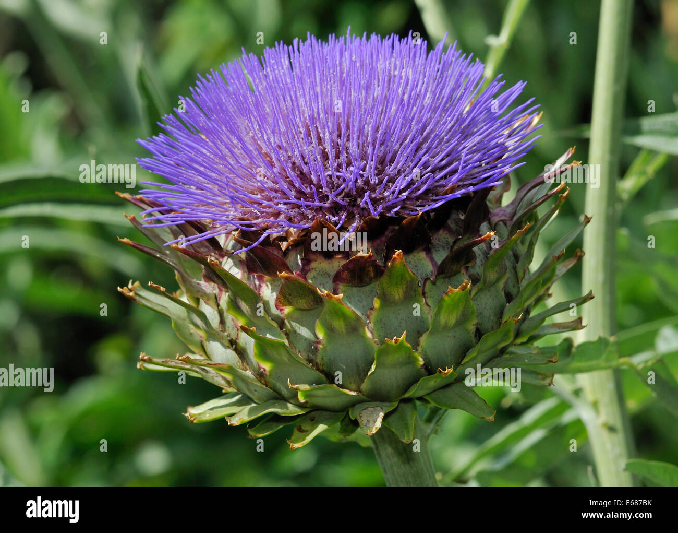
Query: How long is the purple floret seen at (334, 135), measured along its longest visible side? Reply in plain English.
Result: It's about 11 centimetres long.
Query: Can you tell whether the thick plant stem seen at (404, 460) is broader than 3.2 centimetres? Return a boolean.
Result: False
